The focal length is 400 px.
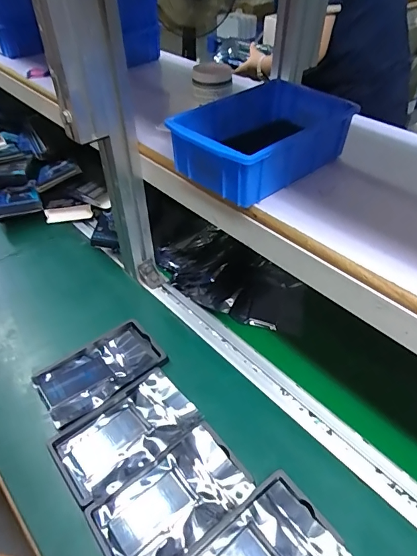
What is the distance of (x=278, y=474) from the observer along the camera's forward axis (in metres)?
0.43

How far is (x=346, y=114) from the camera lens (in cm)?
46.0

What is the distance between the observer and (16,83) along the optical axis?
765 mm

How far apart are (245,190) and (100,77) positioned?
218 millimetres

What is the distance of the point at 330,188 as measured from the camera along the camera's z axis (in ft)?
1.54

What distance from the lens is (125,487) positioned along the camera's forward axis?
43.5cm

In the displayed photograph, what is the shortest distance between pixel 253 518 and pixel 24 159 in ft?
2.65

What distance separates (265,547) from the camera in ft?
1.29

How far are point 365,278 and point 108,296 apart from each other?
42.4cm

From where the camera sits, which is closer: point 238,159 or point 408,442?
point 238,159

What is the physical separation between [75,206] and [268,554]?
65.8 cm

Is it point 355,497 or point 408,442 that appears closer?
point 355,497

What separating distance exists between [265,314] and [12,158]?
647mm

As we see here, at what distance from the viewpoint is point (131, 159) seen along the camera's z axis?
1.827 ft

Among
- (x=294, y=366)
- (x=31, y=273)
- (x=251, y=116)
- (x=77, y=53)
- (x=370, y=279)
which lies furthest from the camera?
(x=31, y=273)

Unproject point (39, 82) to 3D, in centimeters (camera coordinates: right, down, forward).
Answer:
(-30.8, -35.6, 73.6)

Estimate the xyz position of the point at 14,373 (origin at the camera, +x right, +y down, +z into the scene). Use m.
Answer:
(-0.264, 0.130, 0.548)

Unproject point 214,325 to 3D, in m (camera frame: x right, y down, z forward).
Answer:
(0.009, 0.071, 0.606)

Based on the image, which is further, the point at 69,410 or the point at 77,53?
the point at 69,410

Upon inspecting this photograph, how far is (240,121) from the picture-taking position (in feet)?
1.72

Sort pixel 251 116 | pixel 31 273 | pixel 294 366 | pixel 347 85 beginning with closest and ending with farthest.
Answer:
pixel 251 116
pixel 294 366
pixel 31 273
pixel 347 85

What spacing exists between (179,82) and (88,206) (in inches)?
12.26

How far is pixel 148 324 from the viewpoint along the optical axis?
60.4cm
